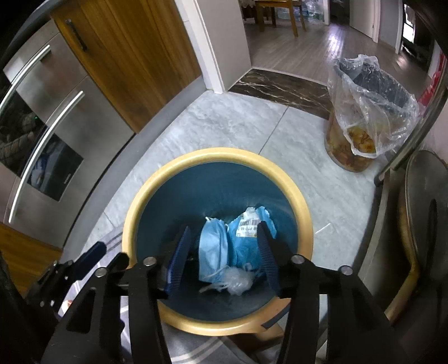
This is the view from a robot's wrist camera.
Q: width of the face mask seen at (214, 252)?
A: 6.1 cm
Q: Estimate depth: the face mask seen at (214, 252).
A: 32.9 cm
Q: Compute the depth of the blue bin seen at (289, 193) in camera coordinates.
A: 21.2 cm
